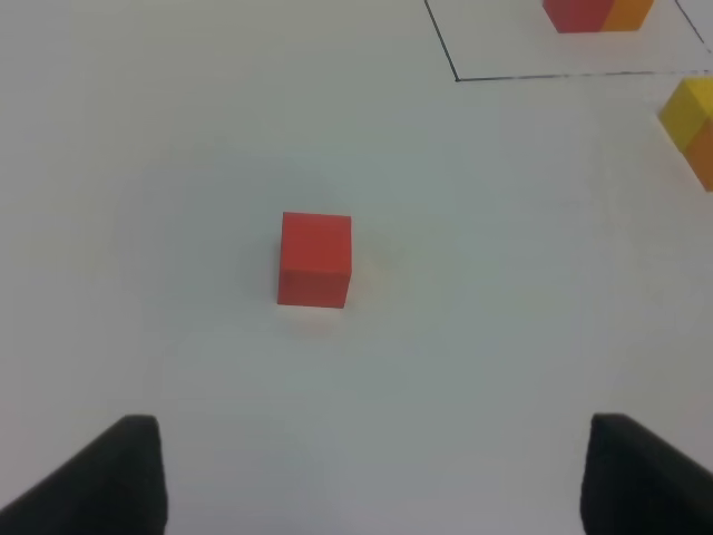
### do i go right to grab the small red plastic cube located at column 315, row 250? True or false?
false

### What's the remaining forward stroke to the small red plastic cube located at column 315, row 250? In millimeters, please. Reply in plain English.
248 millimetres forward.

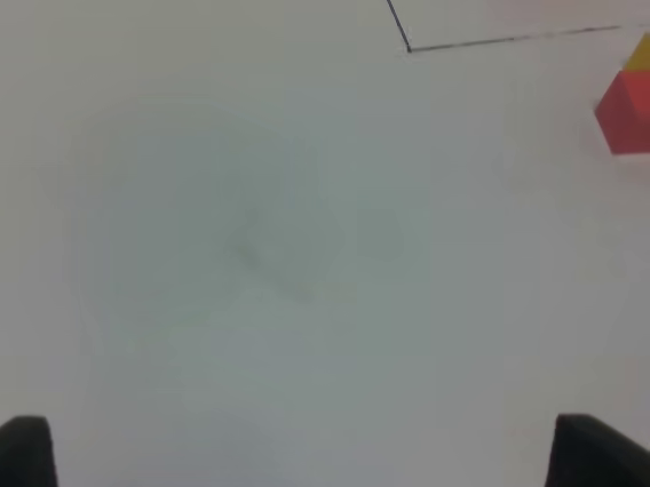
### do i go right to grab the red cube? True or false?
true

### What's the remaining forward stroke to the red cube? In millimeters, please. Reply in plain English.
373 millimetres forward.

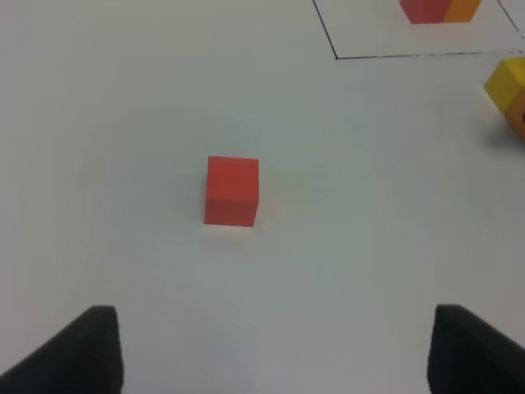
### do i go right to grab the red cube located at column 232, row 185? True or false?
false

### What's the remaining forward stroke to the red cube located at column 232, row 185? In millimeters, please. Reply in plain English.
247 millimetres forward.

